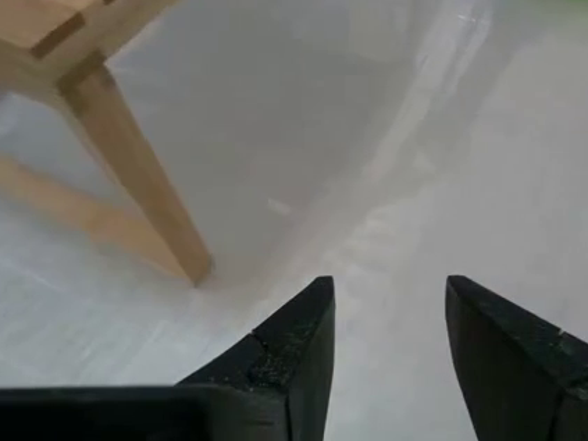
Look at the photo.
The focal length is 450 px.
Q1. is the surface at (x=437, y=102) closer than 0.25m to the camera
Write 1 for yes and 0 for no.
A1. 0

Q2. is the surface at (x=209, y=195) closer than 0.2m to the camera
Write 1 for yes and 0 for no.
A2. 0

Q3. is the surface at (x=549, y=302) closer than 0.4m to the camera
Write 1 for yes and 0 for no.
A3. 1

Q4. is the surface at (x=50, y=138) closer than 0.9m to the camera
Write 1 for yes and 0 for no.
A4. 1

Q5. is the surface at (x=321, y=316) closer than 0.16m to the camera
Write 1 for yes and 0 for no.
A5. 1

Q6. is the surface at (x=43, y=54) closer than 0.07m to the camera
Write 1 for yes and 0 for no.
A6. 0

